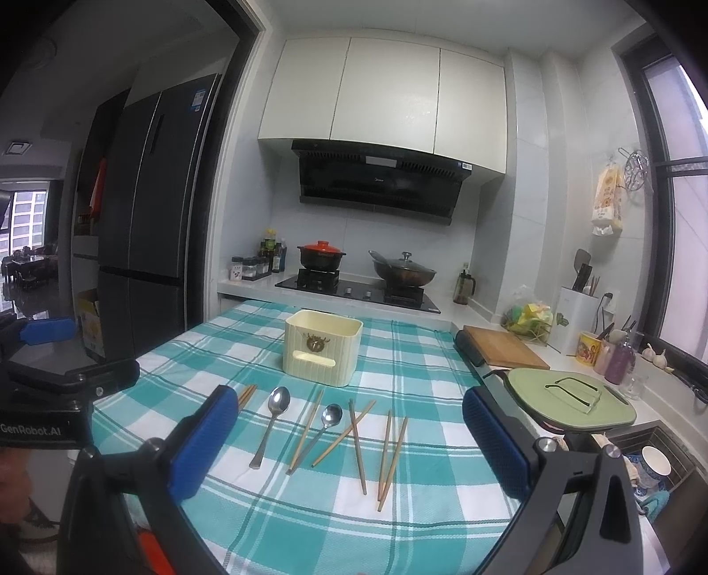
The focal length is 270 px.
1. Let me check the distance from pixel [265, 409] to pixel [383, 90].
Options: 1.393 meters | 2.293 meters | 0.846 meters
1.393 meters
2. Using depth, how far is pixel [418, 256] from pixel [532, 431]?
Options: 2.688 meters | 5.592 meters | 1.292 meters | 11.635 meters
1.292 meters
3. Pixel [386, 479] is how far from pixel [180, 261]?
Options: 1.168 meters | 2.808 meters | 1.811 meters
1.168 meters
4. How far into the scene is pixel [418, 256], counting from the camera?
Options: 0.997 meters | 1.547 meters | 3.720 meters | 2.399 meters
1.547 meters
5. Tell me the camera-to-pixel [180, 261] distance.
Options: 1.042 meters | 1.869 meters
1.042 meters
